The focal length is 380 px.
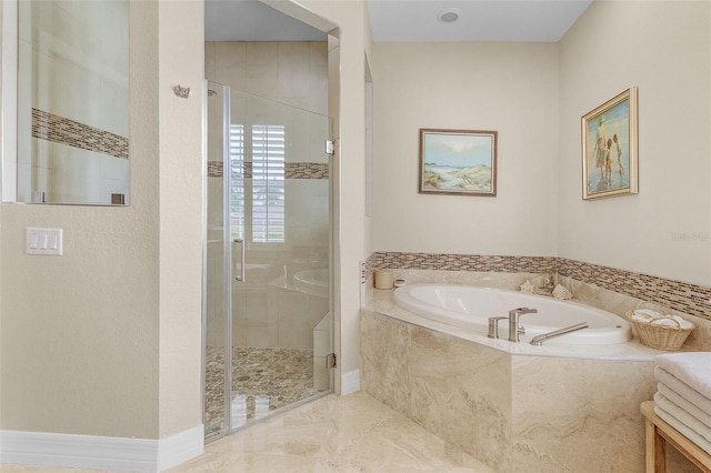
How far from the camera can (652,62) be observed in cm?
204

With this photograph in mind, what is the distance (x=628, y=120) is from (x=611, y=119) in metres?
0.18

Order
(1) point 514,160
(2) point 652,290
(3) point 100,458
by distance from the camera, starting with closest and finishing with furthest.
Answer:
(3) point 100,458
(2) point 652,290
(1) point 514,160

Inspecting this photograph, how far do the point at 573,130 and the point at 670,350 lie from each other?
71.7 inches

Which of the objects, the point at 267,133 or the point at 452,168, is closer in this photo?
the point at 267,133

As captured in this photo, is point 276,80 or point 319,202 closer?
point 319,202

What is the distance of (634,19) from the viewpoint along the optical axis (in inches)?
86.0

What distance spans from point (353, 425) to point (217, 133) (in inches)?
67.2

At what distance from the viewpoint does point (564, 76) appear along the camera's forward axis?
303cm

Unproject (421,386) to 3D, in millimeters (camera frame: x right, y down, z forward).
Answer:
(356, 811, 2027)

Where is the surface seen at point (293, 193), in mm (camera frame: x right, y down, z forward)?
(-379, -263, 2314)

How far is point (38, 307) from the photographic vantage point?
5.59ft

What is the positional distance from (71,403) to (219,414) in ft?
2.15

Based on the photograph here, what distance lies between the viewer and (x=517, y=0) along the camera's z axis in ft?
8.60

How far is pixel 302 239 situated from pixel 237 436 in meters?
1.14

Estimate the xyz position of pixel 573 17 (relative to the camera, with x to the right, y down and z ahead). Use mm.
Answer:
(1621, -1629, 2795)

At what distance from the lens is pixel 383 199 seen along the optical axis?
3270 mm

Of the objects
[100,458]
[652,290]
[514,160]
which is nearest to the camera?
[100,458]

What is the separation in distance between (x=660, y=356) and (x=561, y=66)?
2.59 metres

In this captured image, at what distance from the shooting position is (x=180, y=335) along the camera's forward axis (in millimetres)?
1753

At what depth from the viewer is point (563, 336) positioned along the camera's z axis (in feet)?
5.65

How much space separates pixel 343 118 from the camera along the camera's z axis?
241 cm
